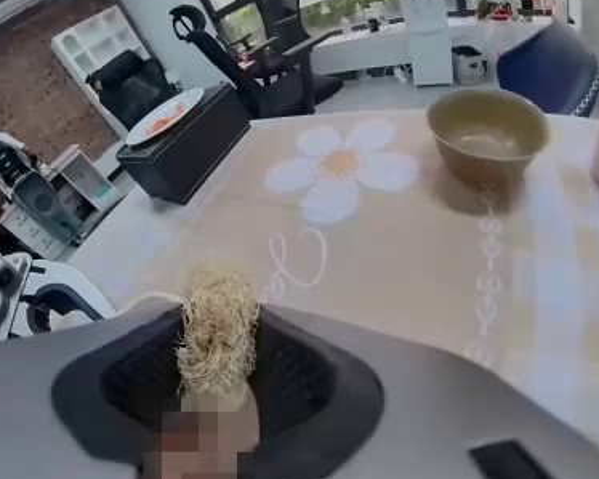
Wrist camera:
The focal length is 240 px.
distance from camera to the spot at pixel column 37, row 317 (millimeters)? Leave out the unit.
133
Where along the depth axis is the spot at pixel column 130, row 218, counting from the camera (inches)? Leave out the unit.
13.8
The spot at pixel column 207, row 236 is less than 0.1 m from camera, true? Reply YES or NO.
NO
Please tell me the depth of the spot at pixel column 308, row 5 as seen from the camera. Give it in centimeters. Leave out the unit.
177.8
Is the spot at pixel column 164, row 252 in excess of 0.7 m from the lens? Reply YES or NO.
NO
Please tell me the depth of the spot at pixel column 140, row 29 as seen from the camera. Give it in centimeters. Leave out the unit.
198.1
